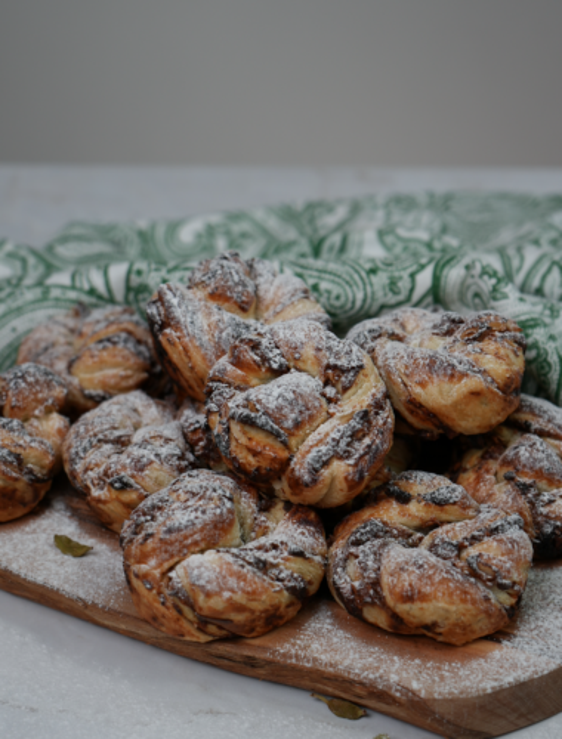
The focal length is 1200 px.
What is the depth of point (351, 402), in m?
0.560
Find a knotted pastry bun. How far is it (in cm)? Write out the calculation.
Location: (221, 559)
Edge pixels: (123, 554), (324, 562)
Size in pixels = √((324 - 123)² + (562 - 554)²) = 201 px
Physical size ≈ 9.0 cm
Depth = focal length · physical size / size in pixels = 1200 · 9.0 / 201 = 53.7 cm
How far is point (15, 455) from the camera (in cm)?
61.3
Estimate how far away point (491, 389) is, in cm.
56.8
